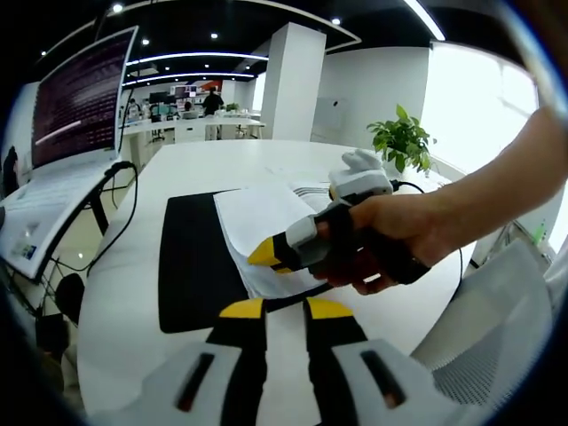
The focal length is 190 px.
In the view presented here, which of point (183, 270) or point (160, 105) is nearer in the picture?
point (183, 270)

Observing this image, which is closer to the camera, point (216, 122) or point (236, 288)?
point (236, 288)

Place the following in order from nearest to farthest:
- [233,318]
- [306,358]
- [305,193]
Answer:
[233,318] → [306,358] → [305,193]

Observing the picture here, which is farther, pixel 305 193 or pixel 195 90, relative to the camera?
pixel 195 90

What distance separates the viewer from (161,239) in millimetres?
264

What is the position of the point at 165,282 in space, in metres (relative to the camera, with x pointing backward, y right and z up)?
(-0.197, -0.160, -0.092)

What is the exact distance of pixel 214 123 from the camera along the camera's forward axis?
208.6 cm

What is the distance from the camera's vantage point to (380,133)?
88.3 cm

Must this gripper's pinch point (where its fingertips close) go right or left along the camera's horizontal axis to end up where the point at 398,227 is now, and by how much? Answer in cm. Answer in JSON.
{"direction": "right", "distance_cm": 9.8}

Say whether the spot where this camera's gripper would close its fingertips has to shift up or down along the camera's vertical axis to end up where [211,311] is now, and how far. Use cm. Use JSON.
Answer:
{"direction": "down", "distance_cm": 5.4}

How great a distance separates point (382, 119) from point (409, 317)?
303.5 centimetres

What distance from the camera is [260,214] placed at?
363 millimetres

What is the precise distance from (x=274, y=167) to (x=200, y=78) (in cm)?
723.7

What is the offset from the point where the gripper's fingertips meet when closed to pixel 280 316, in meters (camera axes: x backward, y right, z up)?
(-0.076, -0.010, -0.061)

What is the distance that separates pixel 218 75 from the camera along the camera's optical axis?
17.144 feet

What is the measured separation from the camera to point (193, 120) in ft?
7.76

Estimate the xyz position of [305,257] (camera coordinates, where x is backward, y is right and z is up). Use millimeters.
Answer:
(-194, 21, -48)

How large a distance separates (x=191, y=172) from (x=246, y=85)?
7363mm

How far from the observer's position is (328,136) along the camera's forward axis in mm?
3442

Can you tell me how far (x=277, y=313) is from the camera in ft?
0.64

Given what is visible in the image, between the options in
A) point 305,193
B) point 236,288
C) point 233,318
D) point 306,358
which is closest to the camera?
point 233,318

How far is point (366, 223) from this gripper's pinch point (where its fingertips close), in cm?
10.3

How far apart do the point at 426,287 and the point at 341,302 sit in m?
0.17

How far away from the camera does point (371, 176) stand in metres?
0.18

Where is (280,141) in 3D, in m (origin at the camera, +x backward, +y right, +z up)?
(-1.110, -0.038, 0.446)

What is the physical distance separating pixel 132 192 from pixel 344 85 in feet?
12.33

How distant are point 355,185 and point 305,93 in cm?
310.3
